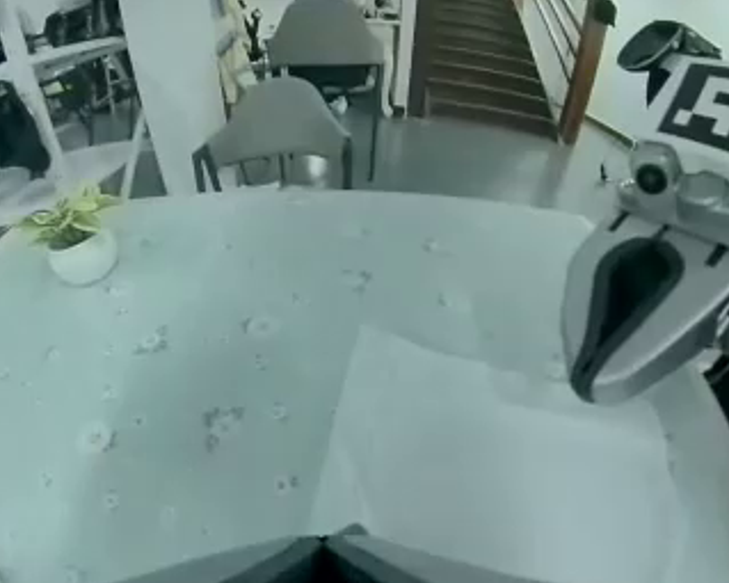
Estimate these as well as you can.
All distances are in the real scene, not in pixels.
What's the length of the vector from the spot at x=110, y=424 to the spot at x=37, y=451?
6 centimetres
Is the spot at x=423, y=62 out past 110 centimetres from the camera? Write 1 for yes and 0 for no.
1
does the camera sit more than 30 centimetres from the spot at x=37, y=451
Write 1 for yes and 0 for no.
0
